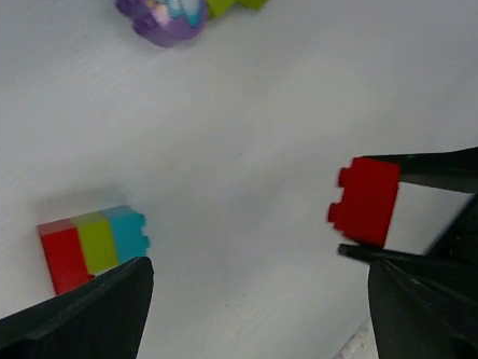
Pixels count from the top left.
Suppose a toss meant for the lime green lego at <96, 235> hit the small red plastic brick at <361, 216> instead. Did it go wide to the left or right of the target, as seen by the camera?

right

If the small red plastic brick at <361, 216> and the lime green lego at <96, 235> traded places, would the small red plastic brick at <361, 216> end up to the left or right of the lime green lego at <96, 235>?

left

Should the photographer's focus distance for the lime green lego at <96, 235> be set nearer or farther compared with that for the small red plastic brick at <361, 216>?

farther

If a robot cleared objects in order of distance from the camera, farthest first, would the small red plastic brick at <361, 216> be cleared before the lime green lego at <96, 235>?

no

